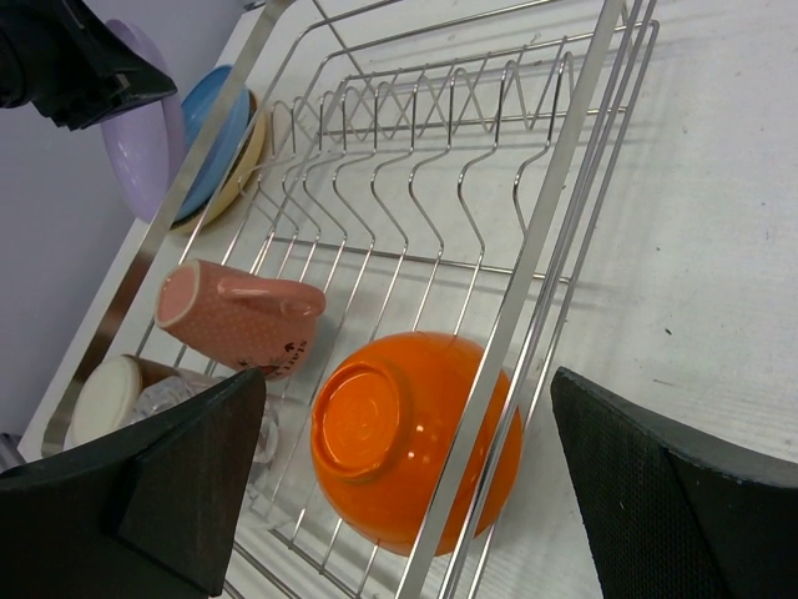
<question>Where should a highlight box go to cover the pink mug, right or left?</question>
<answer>left</answer>
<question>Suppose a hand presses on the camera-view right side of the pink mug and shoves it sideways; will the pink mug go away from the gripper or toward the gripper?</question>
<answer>away from the gripper</answer>
